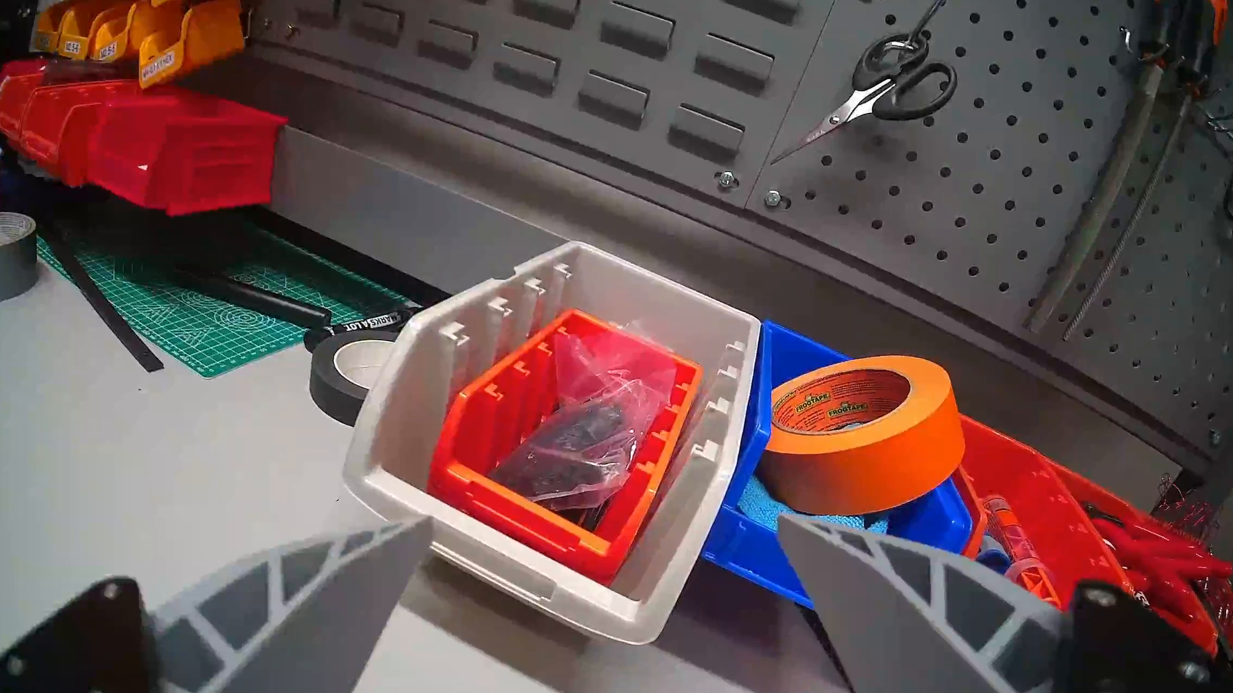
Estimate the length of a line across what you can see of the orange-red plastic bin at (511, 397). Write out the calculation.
Physical size ≈ 10.4 cm
Opposite edges: (462, 388), (662, 479)
Size in pixels = √((662 − 462)² + (479 − 388)²) = 220 px
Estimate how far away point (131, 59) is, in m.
0.409
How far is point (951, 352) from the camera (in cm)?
37.6
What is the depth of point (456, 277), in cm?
42.8
